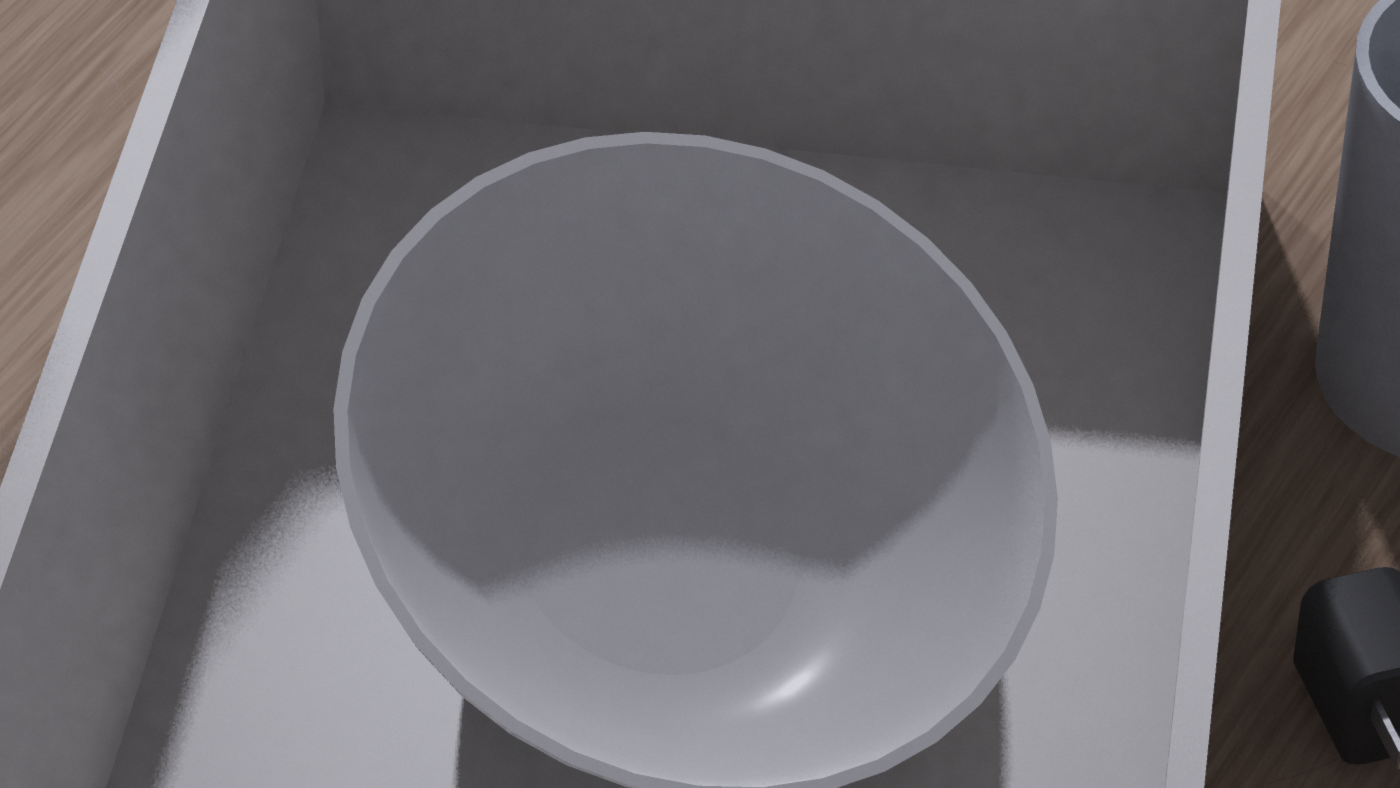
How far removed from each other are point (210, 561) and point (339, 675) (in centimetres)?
5.0

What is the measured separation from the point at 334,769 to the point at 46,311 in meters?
0.179

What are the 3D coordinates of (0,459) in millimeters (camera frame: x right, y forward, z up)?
(-176, 1134, -16)

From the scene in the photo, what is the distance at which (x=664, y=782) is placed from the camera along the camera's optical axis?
93.5cm

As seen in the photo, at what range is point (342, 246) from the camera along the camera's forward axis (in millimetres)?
1184

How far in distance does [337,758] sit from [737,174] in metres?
0.171

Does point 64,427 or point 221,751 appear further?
point 221,751

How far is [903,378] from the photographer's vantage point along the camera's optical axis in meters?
1.021

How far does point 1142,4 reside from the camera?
3.792 feet

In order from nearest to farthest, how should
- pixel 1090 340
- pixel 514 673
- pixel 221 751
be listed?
pixel 514 673 < pixel 221 751 < pixel 1090 340

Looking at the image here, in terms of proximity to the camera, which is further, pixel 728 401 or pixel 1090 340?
pixel 1090 340

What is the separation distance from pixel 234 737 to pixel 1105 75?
11.51 inches

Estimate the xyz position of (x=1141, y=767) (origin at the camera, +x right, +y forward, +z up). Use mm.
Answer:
(104, 1058, -88)

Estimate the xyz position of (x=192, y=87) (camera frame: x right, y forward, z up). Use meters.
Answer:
(-0.120, 1.066, 0.073)

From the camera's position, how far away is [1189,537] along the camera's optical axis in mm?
1109

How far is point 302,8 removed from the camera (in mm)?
1182

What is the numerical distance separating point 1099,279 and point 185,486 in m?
0.246

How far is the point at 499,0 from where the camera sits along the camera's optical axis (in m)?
1.188

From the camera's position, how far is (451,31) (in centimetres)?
119.9

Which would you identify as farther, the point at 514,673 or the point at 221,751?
the point at 221,751

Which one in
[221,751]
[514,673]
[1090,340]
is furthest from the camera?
[1090,340]

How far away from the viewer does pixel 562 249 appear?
39.92 inches

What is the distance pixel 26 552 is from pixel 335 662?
0.138 m
